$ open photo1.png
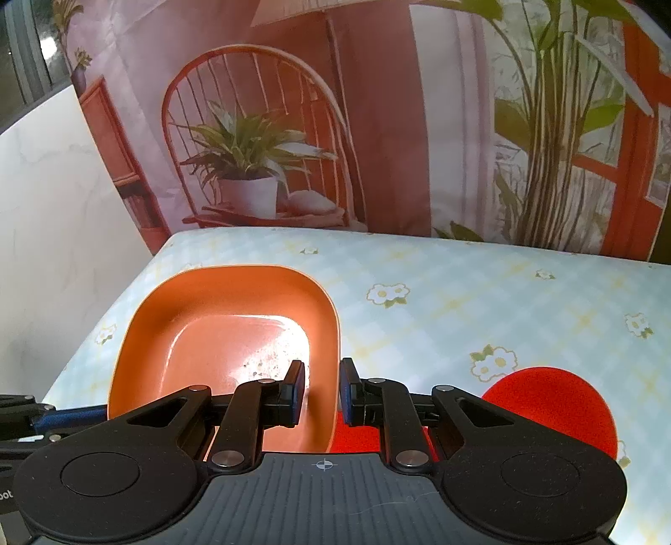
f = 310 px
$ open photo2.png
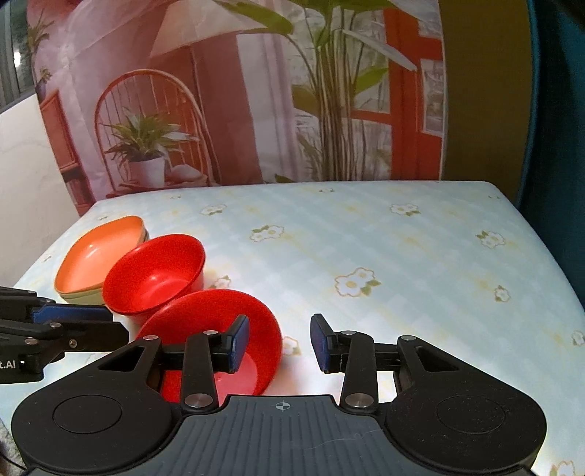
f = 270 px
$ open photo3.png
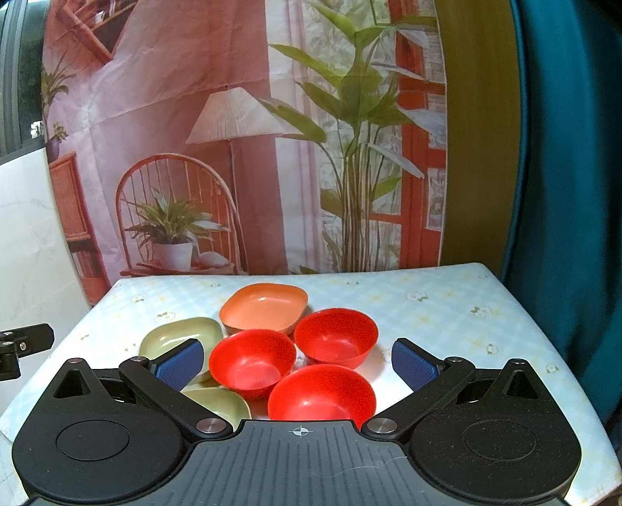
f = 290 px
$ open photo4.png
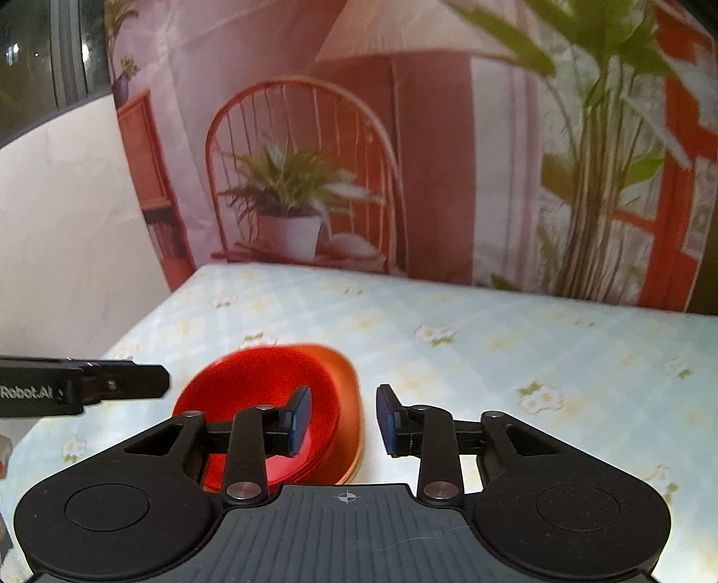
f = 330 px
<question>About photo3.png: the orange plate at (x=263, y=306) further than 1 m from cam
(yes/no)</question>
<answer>No.</answer>
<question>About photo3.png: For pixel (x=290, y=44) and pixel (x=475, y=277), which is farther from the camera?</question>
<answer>pixel (x=475, y=277)</answer>
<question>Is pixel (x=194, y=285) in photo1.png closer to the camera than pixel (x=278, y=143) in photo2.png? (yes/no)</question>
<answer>Yes.</answer>
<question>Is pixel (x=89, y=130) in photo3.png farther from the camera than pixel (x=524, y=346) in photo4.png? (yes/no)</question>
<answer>Yes.</answer>
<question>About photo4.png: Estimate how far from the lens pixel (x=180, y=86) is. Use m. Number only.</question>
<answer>0.503</answer>
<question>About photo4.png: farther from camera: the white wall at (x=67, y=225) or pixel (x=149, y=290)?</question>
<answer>pixel (x=149, y=290)</answer>
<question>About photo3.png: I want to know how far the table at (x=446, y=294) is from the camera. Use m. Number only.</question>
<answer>0.528</answer>
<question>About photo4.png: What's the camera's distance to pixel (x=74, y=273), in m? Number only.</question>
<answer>0.798</answer>
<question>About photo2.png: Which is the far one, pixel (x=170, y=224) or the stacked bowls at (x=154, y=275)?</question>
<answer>pixel (x=170, y=224)</answer>
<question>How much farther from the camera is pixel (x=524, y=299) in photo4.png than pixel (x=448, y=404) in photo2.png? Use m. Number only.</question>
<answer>0.346</answer>
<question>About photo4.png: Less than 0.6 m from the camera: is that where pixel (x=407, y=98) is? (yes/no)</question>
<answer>Yes.</answer>
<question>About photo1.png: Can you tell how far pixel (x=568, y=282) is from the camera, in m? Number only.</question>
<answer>0.283</answer>
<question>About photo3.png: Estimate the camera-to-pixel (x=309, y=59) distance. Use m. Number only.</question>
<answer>0.500</answer>
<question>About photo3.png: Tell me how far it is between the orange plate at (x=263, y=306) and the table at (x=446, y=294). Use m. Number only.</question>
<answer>0.363</answer>
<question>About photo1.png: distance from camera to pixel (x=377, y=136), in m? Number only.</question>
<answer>0.396</answer>
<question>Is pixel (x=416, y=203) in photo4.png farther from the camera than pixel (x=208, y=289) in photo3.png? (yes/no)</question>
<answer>No.</answer>
